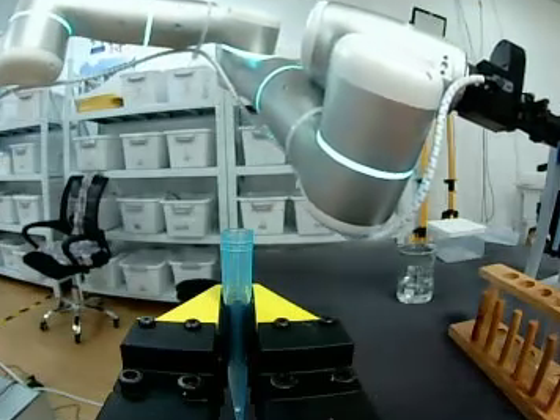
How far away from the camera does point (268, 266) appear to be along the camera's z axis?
2.295ft

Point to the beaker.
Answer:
(416, 272)

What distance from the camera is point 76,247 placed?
163.4cm

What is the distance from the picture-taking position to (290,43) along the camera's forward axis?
2.31 metres

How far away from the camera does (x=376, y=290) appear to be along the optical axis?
21.05 inches

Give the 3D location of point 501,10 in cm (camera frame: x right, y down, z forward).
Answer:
(219.3, -175.5, 220.0)

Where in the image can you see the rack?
[546,343]

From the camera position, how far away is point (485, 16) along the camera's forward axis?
2.22 metres

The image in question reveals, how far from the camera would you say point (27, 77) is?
38.6 cm

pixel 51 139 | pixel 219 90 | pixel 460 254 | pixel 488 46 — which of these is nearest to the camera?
pixel 460 254

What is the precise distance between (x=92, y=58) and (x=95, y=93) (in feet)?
2.35

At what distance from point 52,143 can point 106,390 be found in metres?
1.89

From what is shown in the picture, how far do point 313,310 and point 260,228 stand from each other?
1.52 m

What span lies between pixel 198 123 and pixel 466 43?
7.670 feet

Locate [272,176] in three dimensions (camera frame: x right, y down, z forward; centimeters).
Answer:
(-4.9, -23.2, 232.7)

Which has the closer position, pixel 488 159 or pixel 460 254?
pixel 460 254

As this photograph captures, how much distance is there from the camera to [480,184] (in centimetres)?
237.1

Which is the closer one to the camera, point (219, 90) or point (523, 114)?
point (523, 114)

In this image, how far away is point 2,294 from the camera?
1.89 meters
